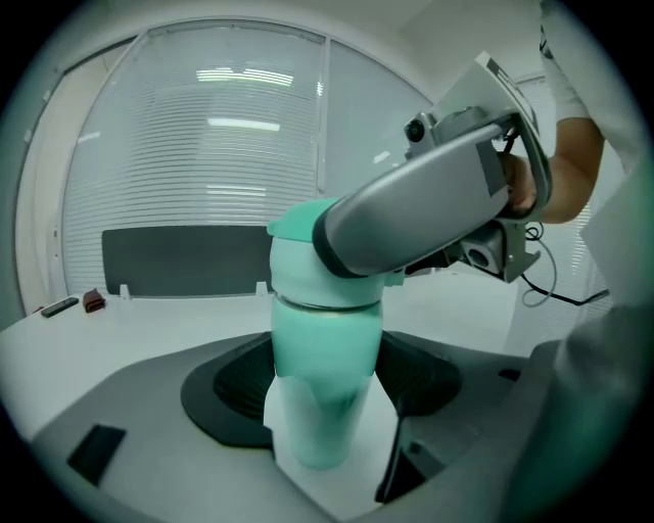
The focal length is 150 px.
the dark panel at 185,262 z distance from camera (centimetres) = 42
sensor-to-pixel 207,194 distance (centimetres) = 45
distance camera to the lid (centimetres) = 6
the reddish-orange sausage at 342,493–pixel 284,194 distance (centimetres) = Not in frame.
